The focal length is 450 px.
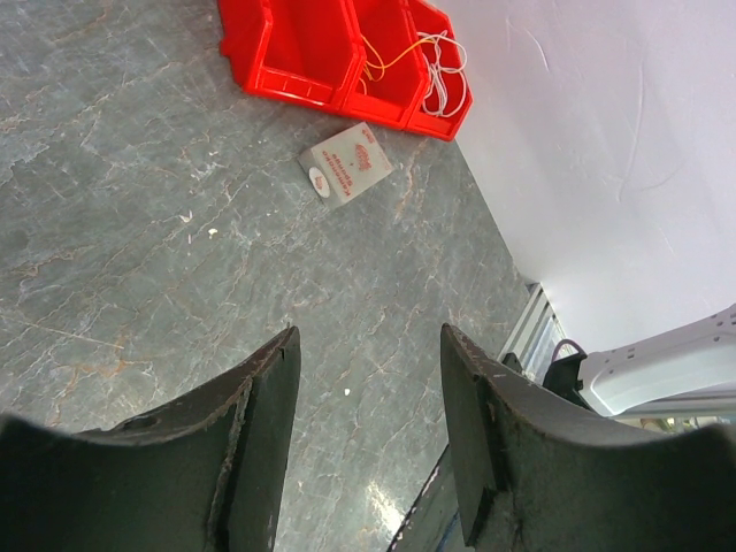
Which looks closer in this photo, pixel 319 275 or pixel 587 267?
pixel 319 275

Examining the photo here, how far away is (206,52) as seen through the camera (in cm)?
43.3

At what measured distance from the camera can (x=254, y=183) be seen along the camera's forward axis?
0.436m

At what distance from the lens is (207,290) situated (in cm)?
37.5

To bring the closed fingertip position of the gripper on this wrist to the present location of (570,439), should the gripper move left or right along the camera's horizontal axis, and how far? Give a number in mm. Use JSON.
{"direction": "right", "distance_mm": 25}

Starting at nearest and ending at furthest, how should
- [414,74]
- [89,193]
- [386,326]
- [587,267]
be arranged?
[89,193] < [386,326] < [414,74] < [587,267]

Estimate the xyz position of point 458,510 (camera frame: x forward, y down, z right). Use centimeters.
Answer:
(53.1, 27.6, 9.8)

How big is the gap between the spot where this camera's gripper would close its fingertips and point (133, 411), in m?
0.246

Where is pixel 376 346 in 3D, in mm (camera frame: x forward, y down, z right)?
(504, 78, 2)

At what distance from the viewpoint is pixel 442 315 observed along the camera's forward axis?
1.993 feet

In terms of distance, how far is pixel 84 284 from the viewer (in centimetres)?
31.1

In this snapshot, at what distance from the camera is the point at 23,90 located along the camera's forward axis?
313 mm

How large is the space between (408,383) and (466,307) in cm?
17.9

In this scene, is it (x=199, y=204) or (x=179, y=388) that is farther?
(x=199, y=204)

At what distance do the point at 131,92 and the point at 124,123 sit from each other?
0.031 meters

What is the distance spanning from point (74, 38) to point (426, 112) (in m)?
0.436

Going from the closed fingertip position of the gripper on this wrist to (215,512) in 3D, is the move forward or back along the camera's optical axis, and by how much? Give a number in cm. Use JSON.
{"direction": "back", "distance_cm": 8.0}

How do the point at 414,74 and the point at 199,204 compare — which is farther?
the point at 414,74

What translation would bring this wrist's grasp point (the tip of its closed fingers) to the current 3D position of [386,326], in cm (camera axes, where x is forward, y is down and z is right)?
(37.4, 3.7, 1.6)

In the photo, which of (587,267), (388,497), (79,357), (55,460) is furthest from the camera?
(587,267)

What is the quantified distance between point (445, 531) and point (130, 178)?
0.482 m

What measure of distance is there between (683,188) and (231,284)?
65.3cm

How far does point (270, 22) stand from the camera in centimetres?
39.6

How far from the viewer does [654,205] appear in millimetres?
690

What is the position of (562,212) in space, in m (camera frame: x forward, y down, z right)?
(0.767, -0.111, 0.320)

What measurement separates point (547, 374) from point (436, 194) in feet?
0.970

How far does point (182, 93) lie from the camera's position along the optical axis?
1.322 ft
